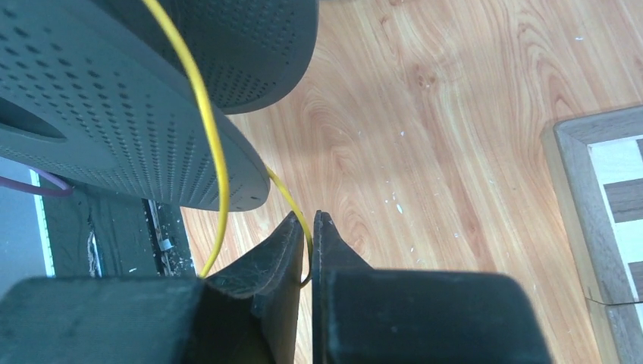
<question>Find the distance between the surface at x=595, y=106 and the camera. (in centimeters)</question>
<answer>The camera is 27.9 centimeters from the surface at x=595, y=106.</answer>
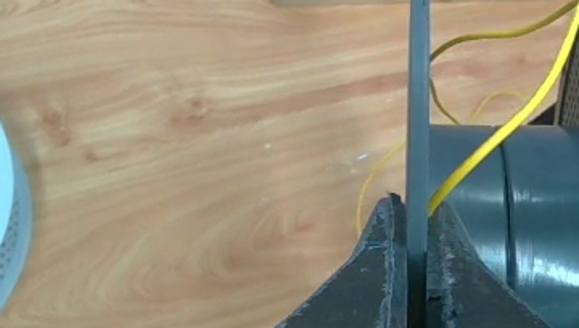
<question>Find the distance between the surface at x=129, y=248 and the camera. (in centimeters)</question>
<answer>The camera is 47.5 centimeters from the surface at x=129, y=248.</answer>
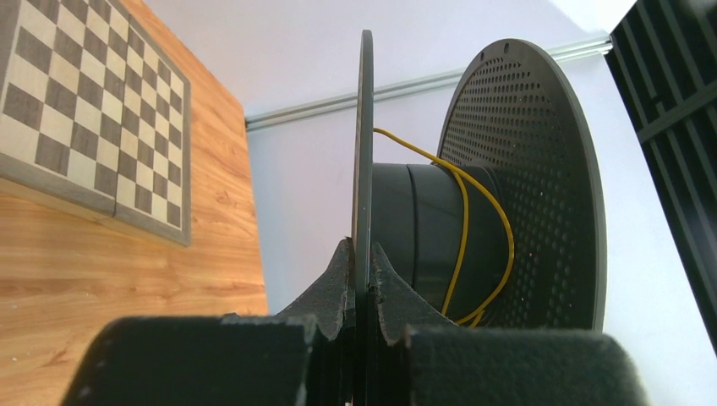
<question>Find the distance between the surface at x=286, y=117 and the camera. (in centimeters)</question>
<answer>The camera is 97.1 centimeters from the surface at x=286, y=117.</answer>
